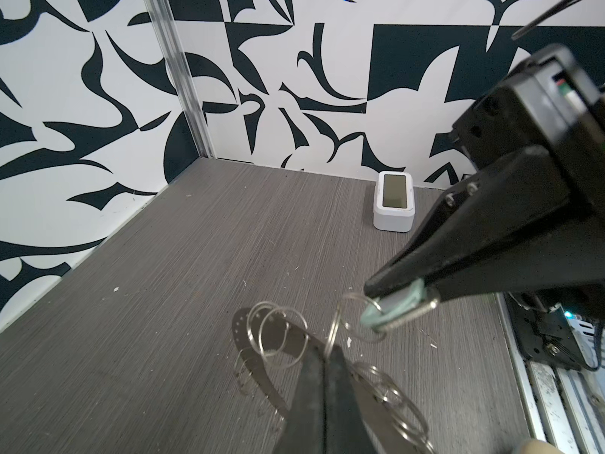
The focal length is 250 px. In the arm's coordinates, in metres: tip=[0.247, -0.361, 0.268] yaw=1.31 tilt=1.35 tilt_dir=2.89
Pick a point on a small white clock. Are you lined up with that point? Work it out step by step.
Small white clock: at (394, 207)
Spot straight below the gripper: below the picture
Offset right in the picture ≈ 0.136 m
Offset up in the picture ≈ 0.344 m
Picture right, in the arm's axes = (cos(yaw), sin(yaw)) = (cos(1.31), sin(1.31)) = (0.258, 0.966)
Picture up, in the arm's axes = (-sin(yaw), cos(yaw)) = (-0.966, 0.258)
Move = offset right × picture right + offset up × picture up = 0.136 × (0.258, 0.966) + 0.344 × (-0.966, 0.258) = (-0.297, 0.220) m
Target = tip + move = (0.247, -0.361) + (-0.297, 0.220) = (-0.050, -0.141) m
Distance to move = √((-0.297)² + 0.220²) = 0.370 m
Lined up (within 0.02 m)? 0.370 ≥ 0.02, so no
